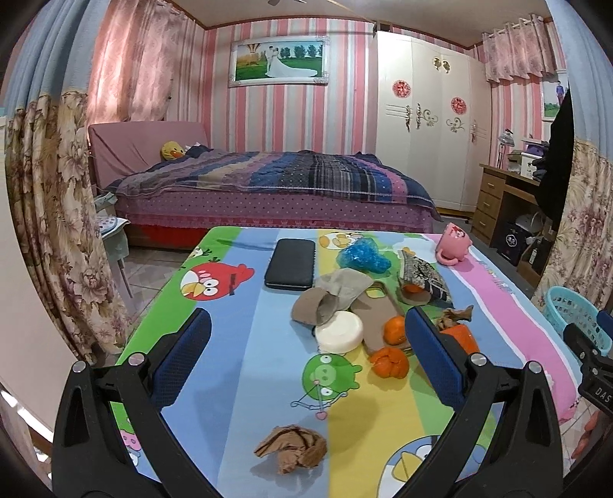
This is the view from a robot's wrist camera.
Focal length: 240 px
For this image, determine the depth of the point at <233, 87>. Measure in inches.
Looks like 102.8 in.
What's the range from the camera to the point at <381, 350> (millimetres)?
238 mm or so.
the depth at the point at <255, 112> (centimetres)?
The depth is 276.6 cm.
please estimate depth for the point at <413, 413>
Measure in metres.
I'd say 0.181 m.
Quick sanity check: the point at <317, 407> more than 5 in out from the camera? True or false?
true
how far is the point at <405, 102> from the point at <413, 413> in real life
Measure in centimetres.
Just about 274.7 cm.
